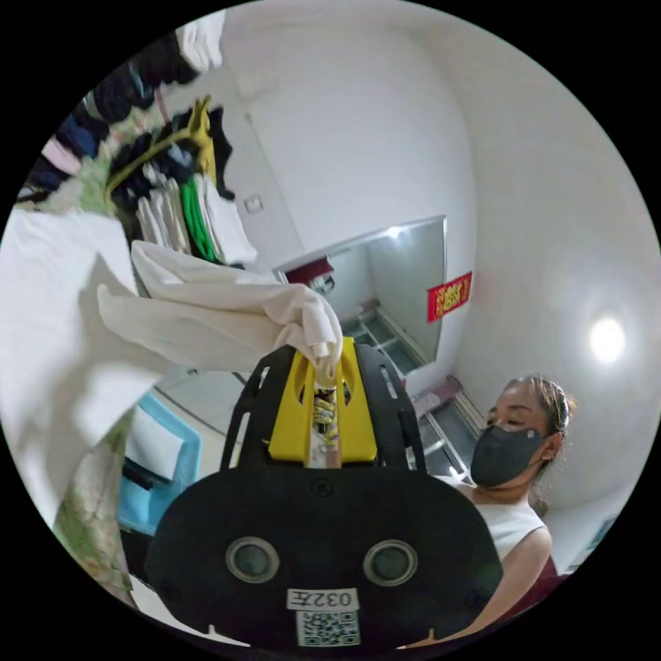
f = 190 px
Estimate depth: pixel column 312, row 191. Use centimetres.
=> 104
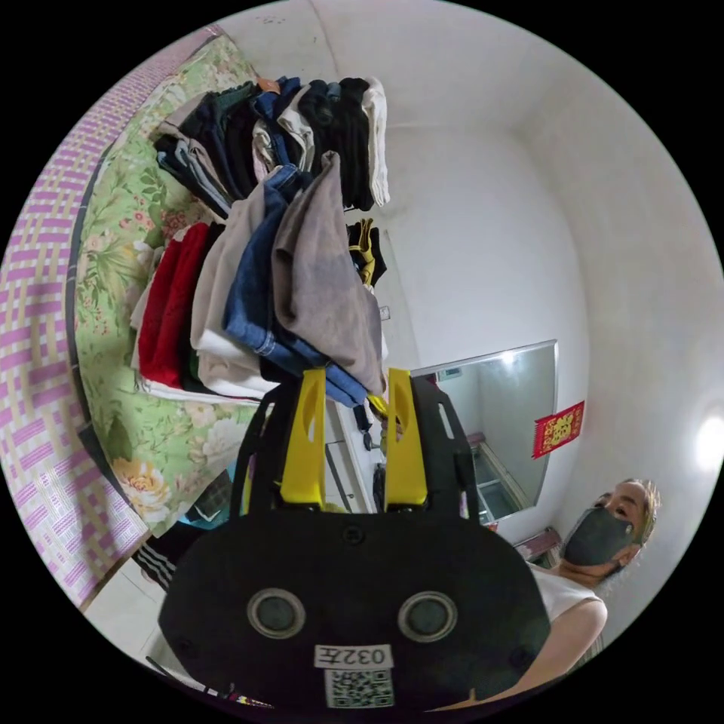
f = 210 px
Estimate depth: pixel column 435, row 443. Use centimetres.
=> 8
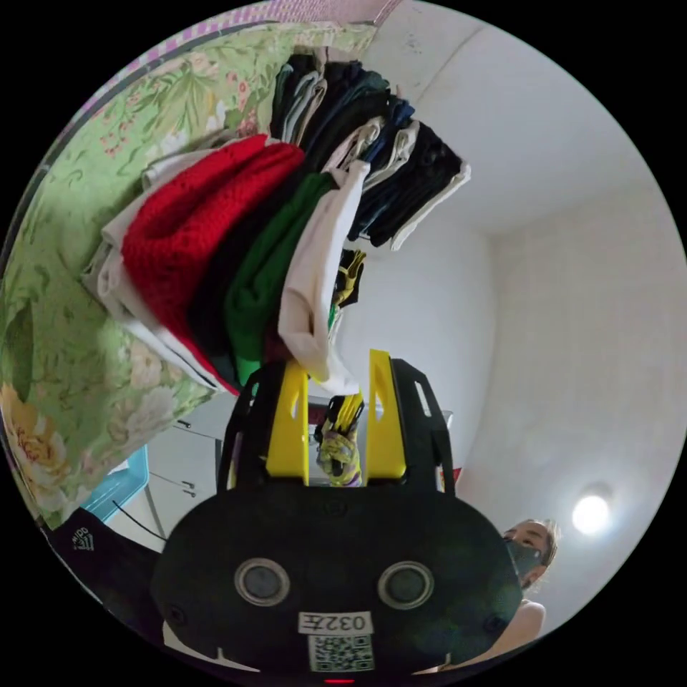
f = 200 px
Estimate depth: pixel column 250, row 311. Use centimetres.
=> 10
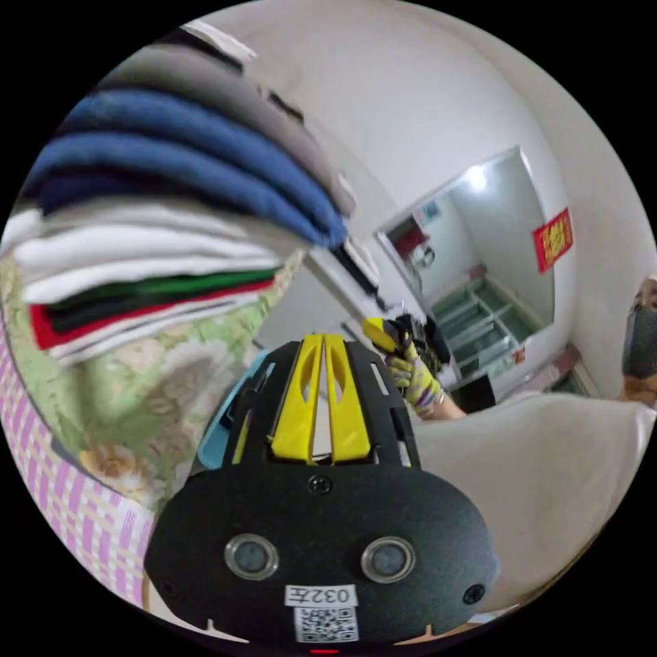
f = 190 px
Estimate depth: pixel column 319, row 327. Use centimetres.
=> 118
